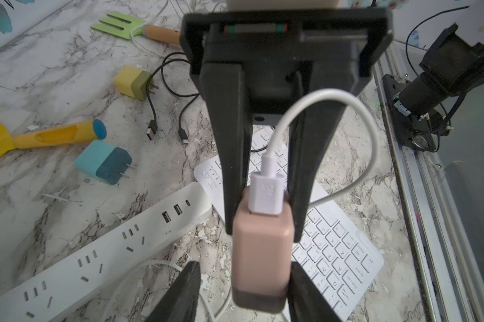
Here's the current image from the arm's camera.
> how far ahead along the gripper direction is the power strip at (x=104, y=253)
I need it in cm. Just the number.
6.3
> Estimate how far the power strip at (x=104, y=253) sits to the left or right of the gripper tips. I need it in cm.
left: 13.6
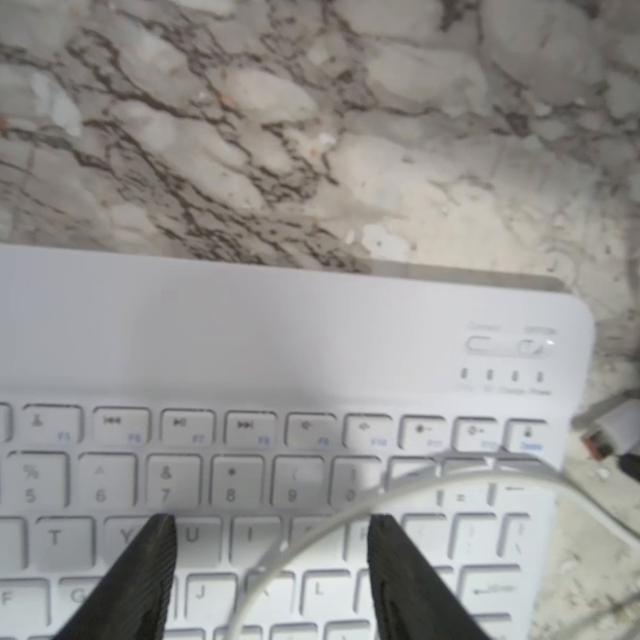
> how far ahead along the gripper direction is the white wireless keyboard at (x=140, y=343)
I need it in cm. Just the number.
1.9
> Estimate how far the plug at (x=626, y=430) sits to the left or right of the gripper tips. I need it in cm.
right: 11.9
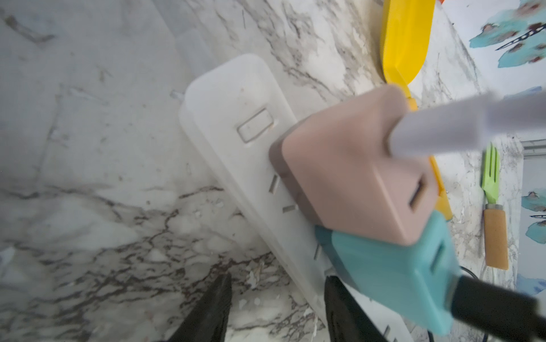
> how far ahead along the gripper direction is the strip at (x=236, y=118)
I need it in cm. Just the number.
3.5
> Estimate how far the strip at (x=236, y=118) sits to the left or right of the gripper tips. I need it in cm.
left: 2.0
